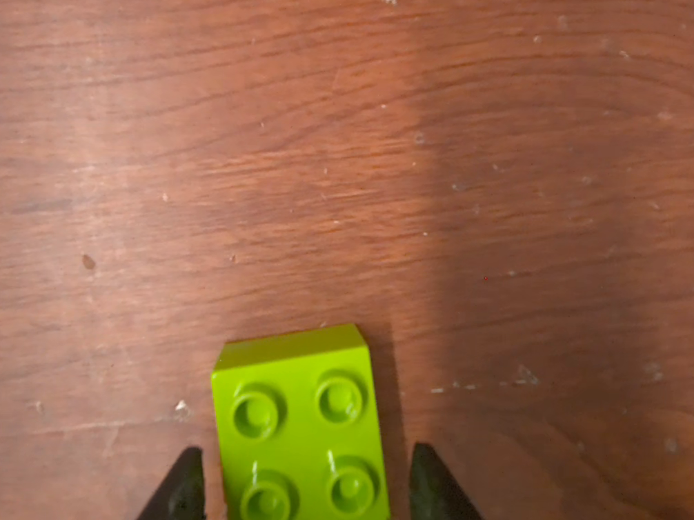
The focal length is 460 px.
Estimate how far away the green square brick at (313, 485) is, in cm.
9.0
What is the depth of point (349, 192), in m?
0.11
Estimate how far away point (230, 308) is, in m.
0.10
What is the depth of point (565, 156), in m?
0.11
